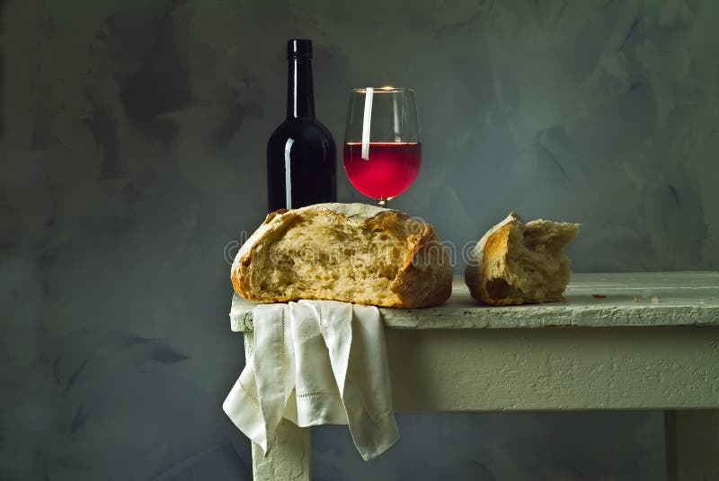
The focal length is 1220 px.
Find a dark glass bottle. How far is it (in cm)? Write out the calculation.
Location: (299, 144)
Edge pixels: (299, 206), (301, 39)
Size in the image = √((301 - 299)² + (206 - 39)²) = 167 px
Physical size ≈ 19.0 cm
Distance = focal length × physical size / size in the image = 1220 × 19.0 / 167 = 138.8 cm
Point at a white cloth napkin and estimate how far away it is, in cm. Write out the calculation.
Location: (315, 374)
Edge pixels: (245, 363), (389, 383)
Size in the image = √((389 - 245)² + (383 - 363)²) = 145 px
Physical size ≈ 14.0 cm
Distance = focal length × physical size / size in the image = 1220 × 14.0 / 145 = 117.8 cm
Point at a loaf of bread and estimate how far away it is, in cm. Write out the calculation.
Location: (344, 258)
Edge pixels: (236, 257), (448, 260)
Size in the image = √((448 - 236)² + (260 - 257)²) = 212 px
Physical size ≈ 21.2 cm
Distance = focal length × physical size / size in the image = 1220 × 21.2 / 212 = 122.0 cm
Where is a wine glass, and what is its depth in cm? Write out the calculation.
Location: (382, 141)
Edge pixels: (381, 205), (383, 87)
Size in the image = √((383 - 381)² + (205 - 87)²) = 118 px
Physical size ≈ 13.3 cm
Distance = focal length × physical size / size in the image = 1220 × 13.3 / 118 = 137.5 cm
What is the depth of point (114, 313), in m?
1.66
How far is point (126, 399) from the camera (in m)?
1.68
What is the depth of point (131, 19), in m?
1.63
